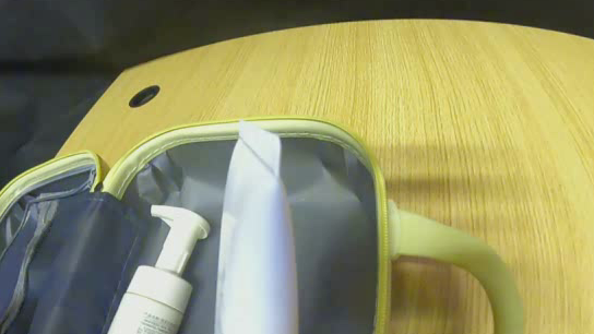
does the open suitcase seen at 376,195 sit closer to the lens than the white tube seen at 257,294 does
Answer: Nope
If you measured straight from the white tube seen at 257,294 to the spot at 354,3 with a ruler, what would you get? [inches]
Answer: About 16.8 in
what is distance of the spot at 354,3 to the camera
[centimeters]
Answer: About 40.6 cm
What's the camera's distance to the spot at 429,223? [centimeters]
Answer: About 18.2 cm
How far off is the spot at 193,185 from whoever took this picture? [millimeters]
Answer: About 298 mm
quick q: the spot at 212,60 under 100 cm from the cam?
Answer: Yep
